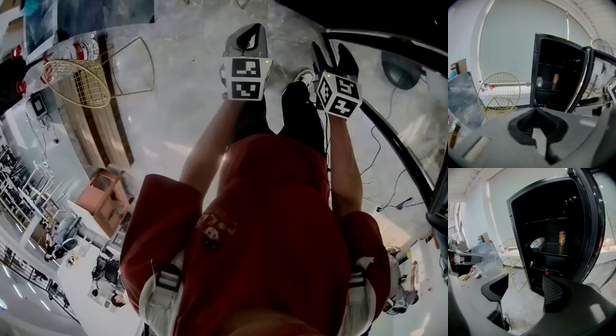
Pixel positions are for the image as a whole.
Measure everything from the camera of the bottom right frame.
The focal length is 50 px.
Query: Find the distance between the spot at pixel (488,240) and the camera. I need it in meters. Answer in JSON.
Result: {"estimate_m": 0.855}
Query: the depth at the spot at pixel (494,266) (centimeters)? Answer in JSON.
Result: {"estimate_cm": 91.7}
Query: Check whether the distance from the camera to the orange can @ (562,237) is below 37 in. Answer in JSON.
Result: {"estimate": true}
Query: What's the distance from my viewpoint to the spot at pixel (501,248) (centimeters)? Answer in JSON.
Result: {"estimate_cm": 108.4}
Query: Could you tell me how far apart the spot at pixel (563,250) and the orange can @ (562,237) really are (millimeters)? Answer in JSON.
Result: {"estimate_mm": 115}
